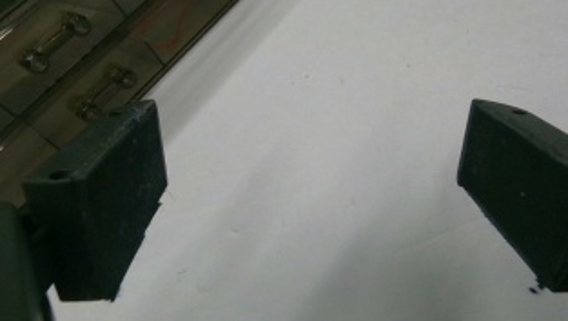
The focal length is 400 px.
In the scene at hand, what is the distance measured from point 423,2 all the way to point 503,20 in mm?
38

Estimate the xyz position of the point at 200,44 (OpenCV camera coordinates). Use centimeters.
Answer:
(-5.0, -6.9, 23.3)

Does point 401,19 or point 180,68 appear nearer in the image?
point 401,19

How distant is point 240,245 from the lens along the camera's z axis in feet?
0.475

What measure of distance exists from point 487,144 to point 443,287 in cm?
4.5

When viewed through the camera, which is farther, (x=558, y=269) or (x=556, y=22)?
(x=556, y=22)

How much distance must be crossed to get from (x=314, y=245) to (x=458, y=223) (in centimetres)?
4.6

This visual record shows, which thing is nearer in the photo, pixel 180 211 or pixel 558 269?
pixel 558 269

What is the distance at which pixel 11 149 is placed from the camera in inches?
7.31

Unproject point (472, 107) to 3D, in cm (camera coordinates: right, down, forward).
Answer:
(4.7, -1.3, 9.6)

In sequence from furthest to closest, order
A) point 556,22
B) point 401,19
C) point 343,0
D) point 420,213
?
point 343,0
point 401,19
point 556,22
point 420,213

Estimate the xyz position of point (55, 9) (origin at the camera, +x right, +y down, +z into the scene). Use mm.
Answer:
(-103, -68, 177)

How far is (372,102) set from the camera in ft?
0.523

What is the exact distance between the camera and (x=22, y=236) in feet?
0.208

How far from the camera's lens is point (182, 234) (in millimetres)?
157

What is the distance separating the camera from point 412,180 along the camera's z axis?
0.439 ft

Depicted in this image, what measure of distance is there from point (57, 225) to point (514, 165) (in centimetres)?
9.0

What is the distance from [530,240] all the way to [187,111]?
162 millimetres

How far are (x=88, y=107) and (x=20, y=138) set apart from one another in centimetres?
3.3

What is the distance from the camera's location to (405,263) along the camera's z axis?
0.119m

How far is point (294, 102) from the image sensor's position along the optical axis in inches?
6.93

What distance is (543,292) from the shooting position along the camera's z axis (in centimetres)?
10.2

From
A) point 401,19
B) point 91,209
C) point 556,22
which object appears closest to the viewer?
point 91,209
